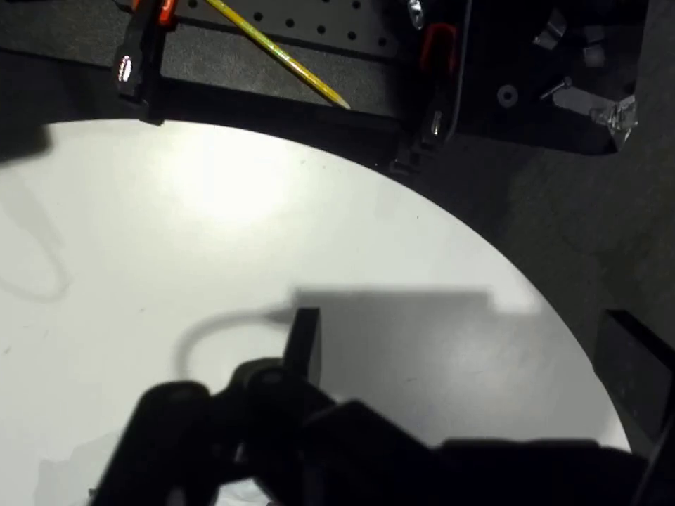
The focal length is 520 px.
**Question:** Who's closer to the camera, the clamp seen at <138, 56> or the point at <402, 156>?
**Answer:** the clamp seen at <138, 56>

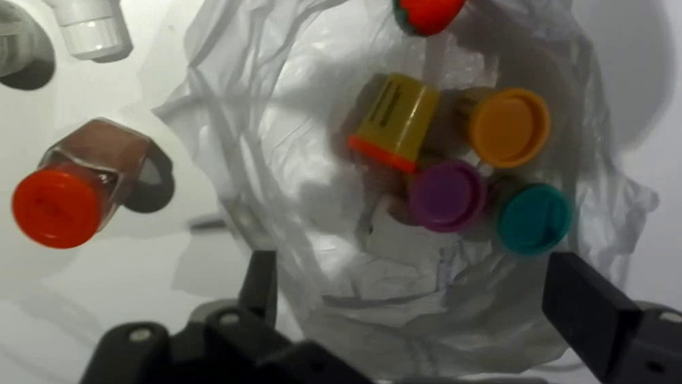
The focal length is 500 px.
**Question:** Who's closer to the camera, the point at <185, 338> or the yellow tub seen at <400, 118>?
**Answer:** the point at <185, 338>

